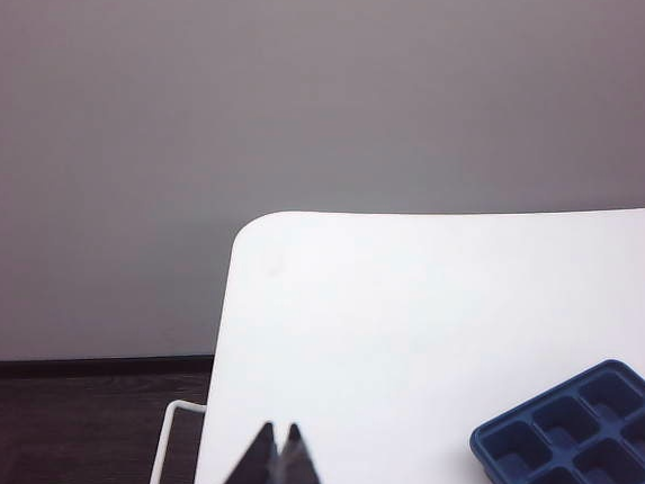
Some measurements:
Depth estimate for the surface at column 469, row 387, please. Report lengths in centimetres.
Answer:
32.3
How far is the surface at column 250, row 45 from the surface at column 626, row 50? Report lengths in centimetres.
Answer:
51.4
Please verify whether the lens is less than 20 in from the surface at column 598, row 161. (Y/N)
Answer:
N
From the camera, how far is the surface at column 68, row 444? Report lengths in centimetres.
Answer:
110.1
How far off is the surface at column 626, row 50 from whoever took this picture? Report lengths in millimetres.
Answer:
696
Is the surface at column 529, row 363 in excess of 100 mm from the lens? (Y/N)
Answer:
Y
